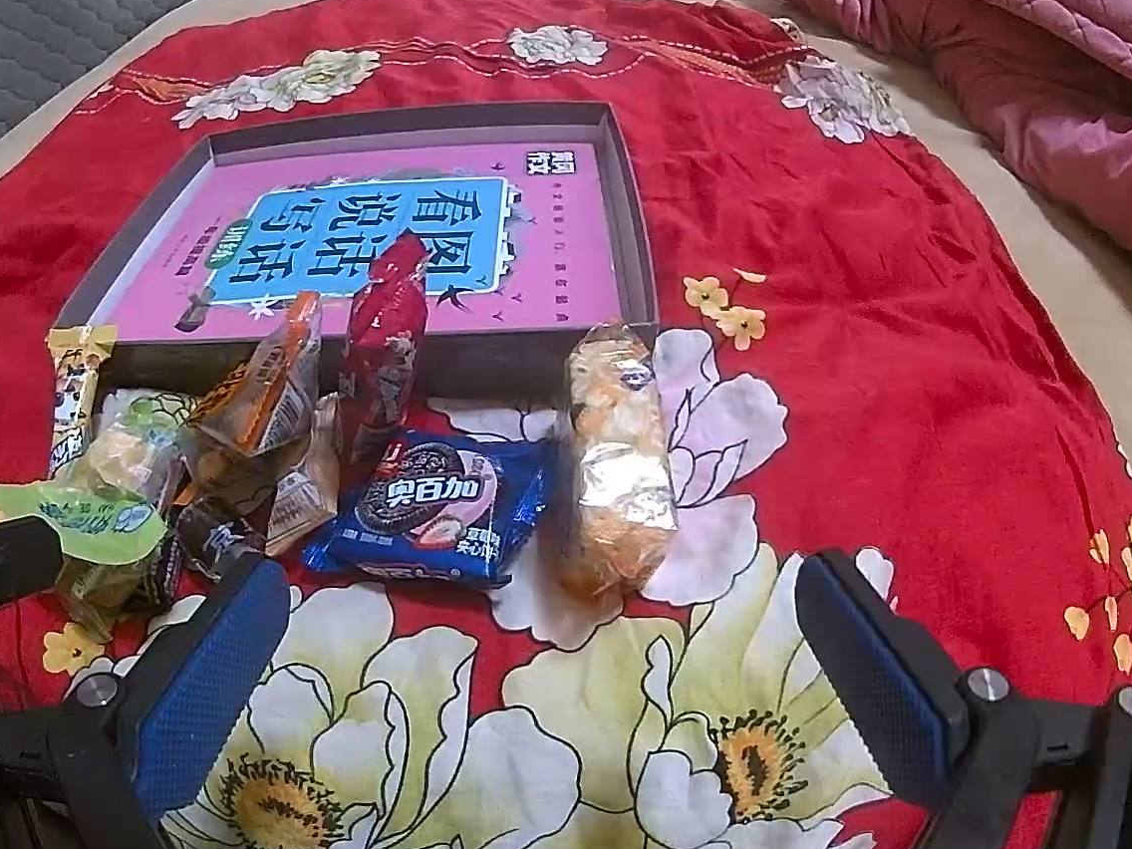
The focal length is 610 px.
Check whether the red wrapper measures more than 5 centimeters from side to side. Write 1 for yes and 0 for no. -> 0
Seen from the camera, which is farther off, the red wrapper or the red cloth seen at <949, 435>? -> the red cloth
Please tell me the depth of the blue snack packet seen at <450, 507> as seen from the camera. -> 19.7 centimeters
